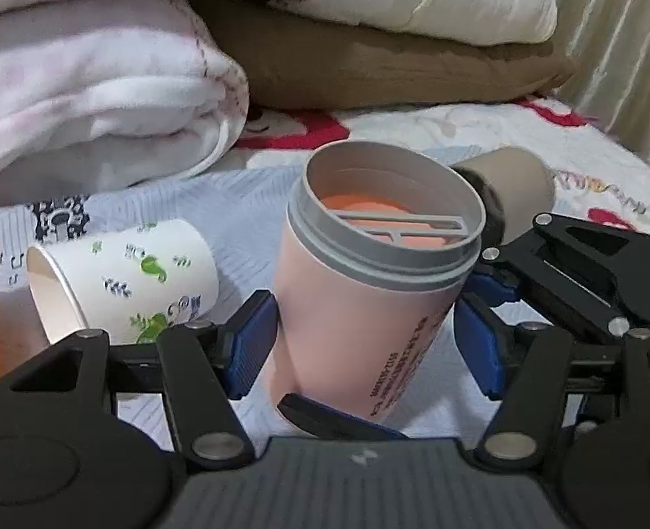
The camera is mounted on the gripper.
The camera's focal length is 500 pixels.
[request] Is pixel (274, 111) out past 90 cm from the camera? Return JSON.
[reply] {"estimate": false}
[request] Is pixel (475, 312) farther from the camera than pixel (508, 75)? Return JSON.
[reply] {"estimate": false}
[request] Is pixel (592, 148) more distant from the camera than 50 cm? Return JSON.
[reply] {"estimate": true}
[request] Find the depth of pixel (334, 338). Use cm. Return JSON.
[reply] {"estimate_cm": 14.0}
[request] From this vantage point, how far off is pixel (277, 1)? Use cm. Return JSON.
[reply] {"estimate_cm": 46.0}
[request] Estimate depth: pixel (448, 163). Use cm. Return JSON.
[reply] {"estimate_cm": 48.2}
